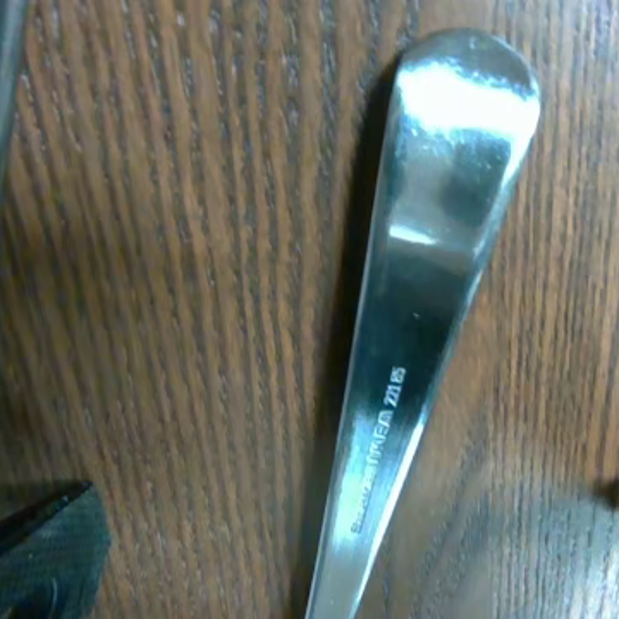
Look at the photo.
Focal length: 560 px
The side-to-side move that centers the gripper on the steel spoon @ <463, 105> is 1.3 centimeters right.
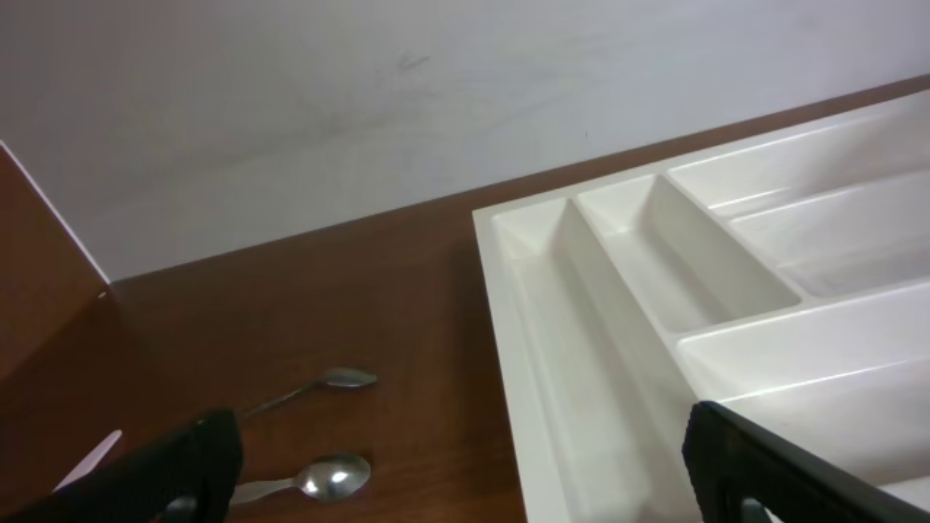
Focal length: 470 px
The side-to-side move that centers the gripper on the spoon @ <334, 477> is 7.9 centimeters left.
